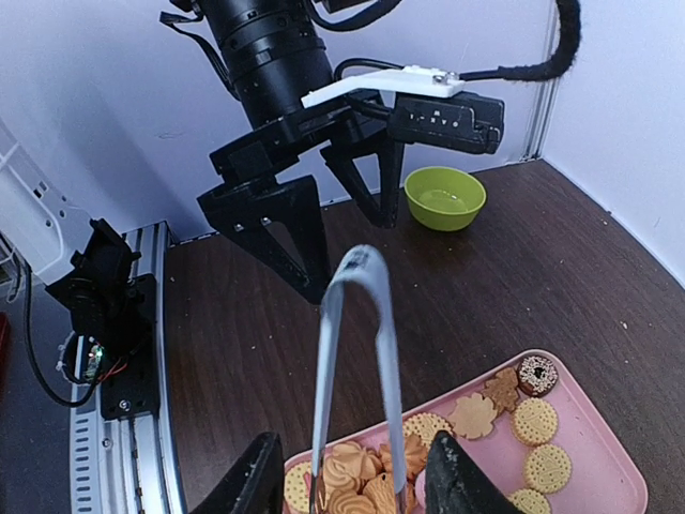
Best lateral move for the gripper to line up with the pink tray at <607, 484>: right.
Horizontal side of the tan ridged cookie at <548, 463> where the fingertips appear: left
